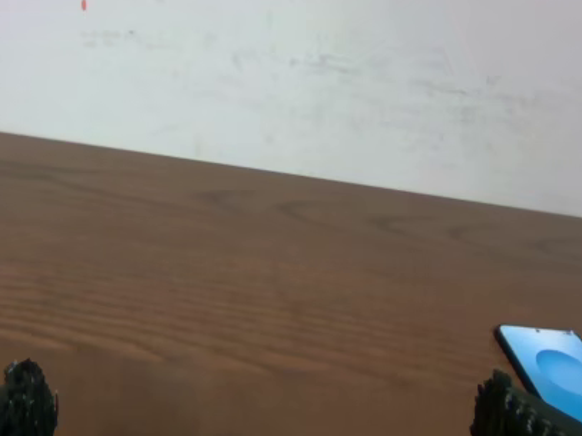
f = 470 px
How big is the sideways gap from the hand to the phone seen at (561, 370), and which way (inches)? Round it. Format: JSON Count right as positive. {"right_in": 9}
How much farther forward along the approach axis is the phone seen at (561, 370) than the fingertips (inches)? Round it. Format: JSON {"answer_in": 8}
